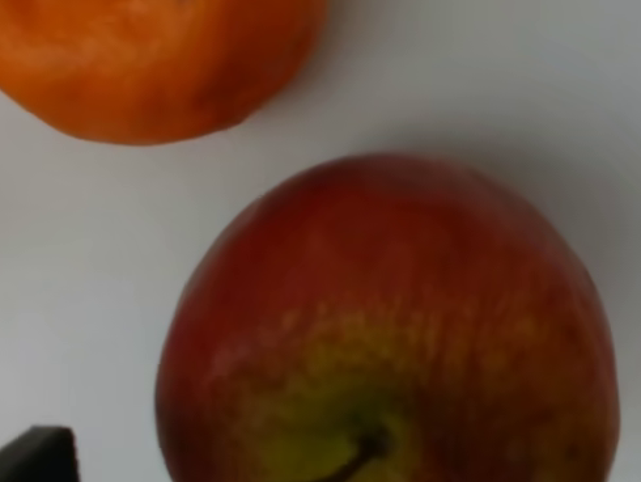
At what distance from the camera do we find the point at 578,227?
181 millimetres

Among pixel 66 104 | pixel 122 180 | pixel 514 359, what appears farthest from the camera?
pixel 122 180

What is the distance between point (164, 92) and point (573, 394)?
0.08 metres

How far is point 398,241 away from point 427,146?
0.07 meters

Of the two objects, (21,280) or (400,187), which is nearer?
(400,187)

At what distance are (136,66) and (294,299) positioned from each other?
4.7 centimetres

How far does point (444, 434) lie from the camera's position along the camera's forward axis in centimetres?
11.6

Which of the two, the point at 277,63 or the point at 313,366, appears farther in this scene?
the point at 277,63

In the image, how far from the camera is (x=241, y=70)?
0.14 m

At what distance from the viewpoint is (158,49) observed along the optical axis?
13.0 centimetres

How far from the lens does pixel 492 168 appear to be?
0.18 meters

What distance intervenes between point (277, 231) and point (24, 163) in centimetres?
9.5

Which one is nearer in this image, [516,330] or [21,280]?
[516,330]

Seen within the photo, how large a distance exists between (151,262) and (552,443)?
0.370 ft

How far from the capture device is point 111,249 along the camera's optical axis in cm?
19.7

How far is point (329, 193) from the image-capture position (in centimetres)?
13.1

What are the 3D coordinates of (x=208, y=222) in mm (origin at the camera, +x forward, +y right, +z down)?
(192, -27, -5)

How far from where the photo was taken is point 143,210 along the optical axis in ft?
0.64

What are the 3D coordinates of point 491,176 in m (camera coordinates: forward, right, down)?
(0.181, 0.039, -0.015)

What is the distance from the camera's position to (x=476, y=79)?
0.18 m

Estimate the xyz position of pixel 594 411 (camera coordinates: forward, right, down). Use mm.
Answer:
(120, 42, 26)

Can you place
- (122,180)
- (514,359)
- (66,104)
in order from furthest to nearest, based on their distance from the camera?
(122,180) → (66,104) → (514,359)
